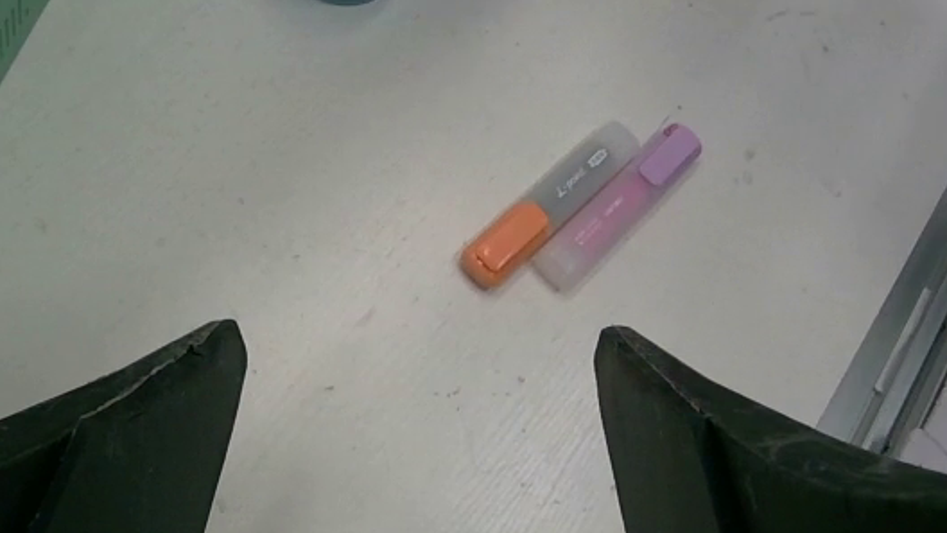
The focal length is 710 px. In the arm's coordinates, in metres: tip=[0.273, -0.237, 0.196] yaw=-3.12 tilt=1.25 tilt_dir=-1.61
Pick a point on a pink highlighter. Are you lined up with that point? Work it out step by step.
Pink highlighter: at (582, 244)
Going straight down, the gripper lands at: (361, 437)
Error right in the image: about 0.105 m
Error up in the image: about 0.095 m
Image right, in the arm's axes = (cos(yaw), sin(yaw)) = (cos(-3.12), sin(-3.12)) = (-1.000, -0.022)
Image up, in the arm's axes = (-sin(yaw), cos(yaw)) = (0.022, -1.000)
Move = error right * image right + error up * image up = 0.105 * (-1.000, -0.022) + 0.095 * (0.022, -1.000) = (-0.103, -0.097) m
Goal = tip + move = (0.273, -0.237) + (-0.103, -0.097) = (0.170, -0.334) m
Distance to move = sqrt((-0.103)^2 + (-0.097)^2) = 0.141 m
Lined up (within 0.02 m)? 0.141 >= 0.02, so no
